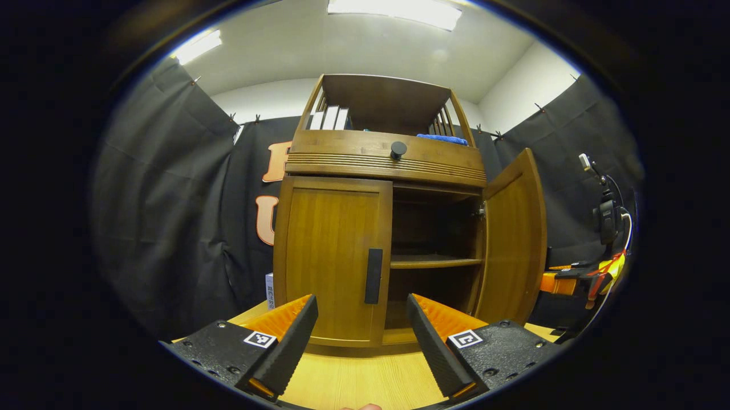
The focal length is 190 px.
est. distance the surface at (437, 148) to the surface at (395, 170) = 16 cm
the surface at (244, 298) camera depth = 85 cm
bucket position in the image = Not in the image
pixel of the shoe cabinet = (388, 165)
